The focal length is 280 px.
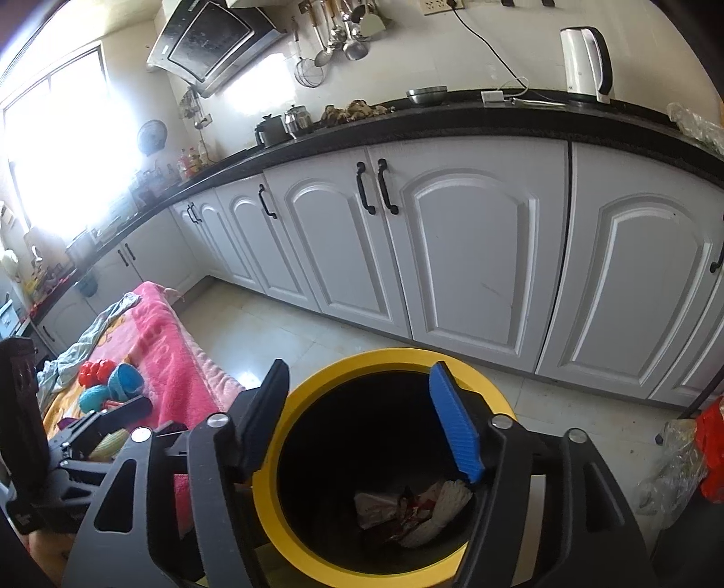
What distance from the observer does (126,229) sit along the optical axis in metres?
1.266

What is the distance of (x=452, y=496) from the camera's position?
296 millimetres

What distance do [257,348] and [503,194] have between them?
1141 millimetres

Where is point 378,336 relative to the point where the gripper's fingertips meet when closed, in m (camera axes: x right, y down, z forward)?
(0.073, 0.113, 0.923)

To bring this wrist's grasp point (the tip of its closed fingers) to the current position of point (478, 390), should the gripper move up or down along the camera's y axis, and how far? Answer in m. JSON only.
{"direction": "down", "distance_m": 0.059}

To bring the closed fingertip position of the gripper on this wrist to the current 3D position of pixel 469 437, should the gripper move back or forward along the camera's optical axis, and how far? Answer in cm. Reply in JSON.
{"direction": "back", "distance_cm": 4.9}

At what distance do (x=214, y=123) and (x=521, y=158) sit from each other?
6.793 feet

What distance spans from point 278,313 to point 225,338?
320 millimetres

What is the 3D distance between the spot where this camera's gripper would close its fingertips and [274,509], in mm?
208

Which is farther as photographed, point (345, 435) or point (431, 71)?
point (431, 71)

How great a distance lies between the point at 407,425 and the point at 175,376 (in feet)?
1.097

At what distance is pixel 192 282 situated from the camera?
1724mm

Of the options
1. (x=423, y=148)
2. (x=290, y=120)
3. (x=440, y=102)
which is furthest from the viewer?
(x=290, y=120)

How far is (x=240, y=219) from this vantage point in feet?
3.343

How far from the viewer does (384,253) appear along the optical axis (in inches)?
27.35

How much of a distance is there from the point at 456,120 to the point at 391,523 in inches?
25.78

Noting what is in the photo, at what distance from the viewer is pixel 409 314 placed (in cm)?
79.6

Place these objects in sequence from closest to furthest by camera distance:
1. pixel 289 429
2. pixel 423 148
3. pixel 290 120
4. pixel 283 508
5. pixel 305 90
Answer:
pixel 283 508 < pixel 289 429 < pixel 423 148 < pixel 290 120 < pixel 305 90

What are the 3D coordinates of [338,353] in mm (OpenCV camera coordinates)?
(-80, 217, 1049)

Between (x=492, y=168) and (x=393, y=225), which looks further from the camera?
(x=393, y=225)

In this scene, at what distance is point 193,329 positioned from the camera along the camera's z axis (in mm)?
1480

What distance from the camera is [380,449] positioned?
0.389 m

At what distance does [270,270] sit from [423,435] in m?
0.965

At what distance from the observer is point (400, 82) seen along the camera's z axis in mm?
819

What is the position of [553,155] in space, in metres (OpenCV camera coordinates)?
(0.306, -0.224, 0.316)

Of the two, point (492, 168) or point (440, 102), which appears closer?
point (492, 168)

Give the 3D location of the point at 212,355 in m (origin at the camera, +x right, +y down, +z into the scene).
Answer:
(-0.744, 0.293, 1.243)
